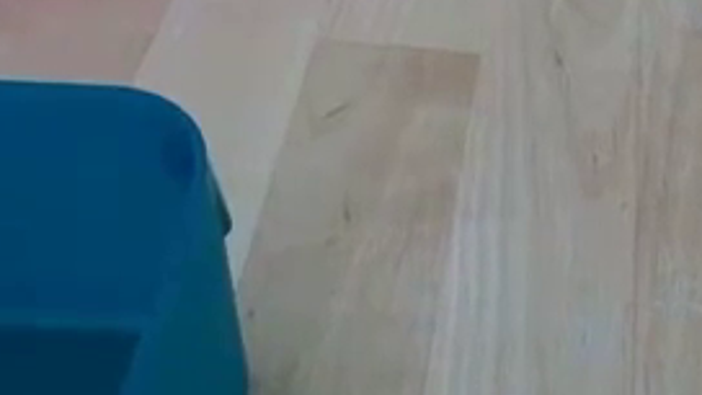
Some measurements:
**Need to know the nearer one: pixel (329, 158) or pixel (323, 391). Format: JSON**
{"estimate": "pixel (323, 391)"}

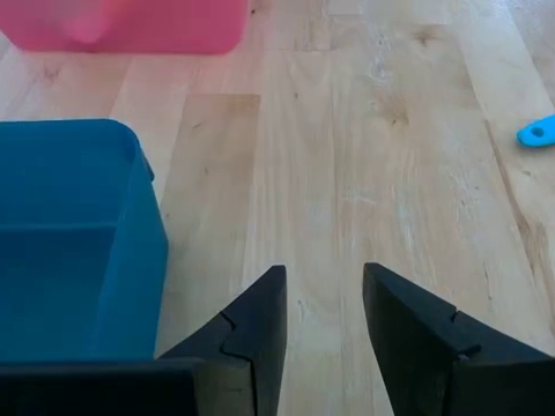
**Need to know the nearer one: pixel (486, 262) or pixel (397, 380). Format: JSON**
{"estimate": "pixel (397, 380)"}

